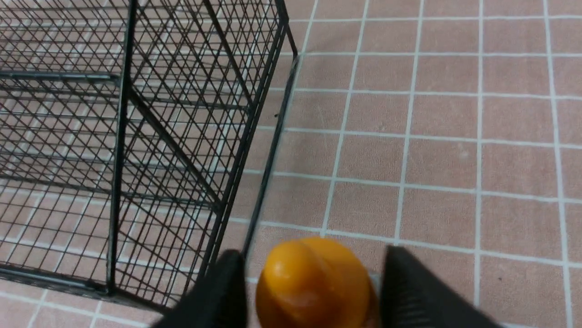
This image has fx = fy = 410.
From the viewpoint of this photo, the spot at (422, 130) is 0.302 m away.
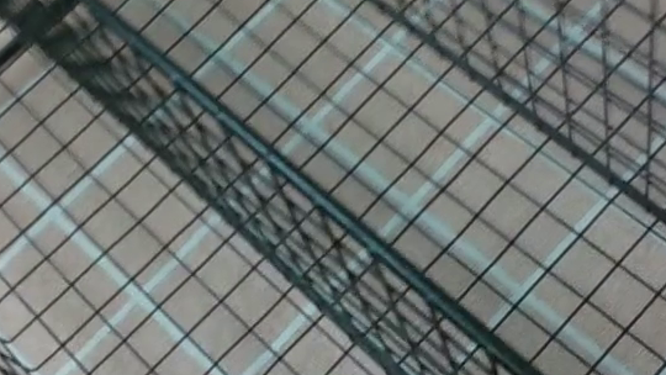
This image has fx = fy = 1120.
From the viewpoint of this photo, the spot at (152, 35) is 0.415 m away.
